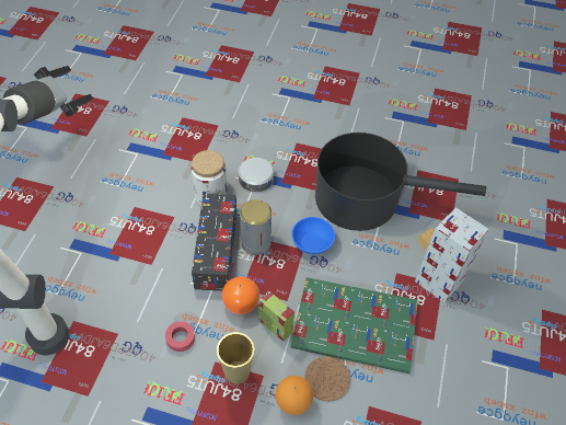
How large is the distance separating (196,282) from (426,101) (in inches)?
32.07

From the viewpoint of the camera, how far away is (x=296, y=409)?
1.13m

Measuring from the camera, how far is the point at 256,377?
3.975ft

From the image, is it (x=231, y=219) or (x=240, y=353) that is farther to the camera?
(x=231, y=219)

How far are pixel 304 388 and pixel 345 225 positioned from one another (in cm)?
41.6

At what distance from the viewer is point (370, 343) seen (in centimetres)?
125.0

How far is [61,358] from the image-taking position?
4.008 feet

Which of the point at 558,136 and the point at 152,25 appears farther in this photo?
the point at 152,25

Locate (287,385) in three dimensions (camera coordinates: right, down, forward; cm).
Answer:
(0.8, 31.3, 113.9)

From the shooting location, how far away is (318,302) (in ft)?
4.27

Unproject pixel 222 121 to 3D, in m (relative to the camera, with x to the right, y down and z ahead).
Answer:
(-0.156, -0.236, 1.626)

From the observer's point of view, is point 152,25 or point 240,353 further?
point 152,25

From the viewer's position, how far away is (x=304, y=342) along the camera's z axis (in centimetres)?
124.7

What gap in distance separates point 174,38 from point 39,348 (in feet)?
3.28

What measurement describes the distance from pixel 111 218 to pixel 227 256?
0.32 m

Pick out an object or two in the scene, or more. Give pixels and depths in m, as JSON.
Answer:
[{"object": "box", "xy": [215, 242], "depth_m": 1.316}, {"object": "can", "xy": [255, 227], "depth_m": 1.291}, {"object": "cup", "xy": [235, 355], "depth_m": 1.209}, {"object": "pot", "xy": [368, 177], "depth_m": 1.518}]

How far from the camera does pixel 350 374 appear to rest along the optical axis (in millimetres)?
1222

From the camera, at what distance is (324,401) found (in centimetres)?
118.7
